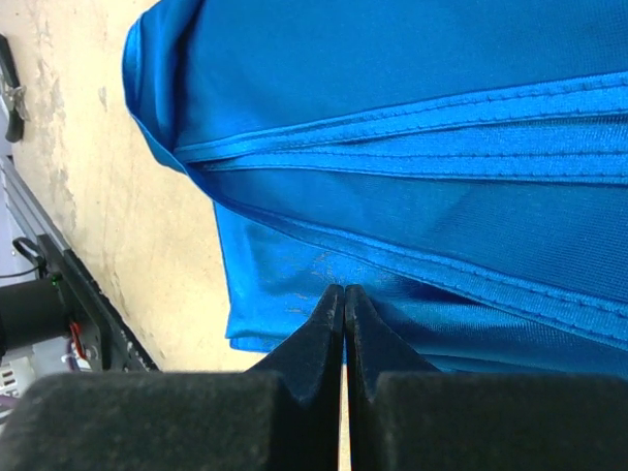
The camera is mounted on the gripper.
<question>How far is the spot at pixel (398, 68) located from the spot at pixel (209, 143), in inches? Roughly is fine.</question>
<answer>4 inches</answer>
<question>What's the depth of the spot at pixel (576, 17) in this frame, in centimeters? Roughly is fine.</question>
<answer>9 centimeters</answer>
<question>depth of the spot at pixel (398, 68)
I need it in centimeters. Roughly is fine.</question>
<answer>13 centimeters</answer>
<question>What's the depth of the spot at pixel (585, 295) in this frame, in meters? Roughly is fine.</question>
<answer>0.10 meters</answer>
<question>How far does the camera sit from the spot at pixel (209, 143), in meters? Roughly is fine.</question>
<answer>0.20 meters</answer>
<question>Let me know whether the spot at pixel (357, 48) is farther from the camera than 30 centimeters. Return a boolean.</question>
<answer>false</answer>
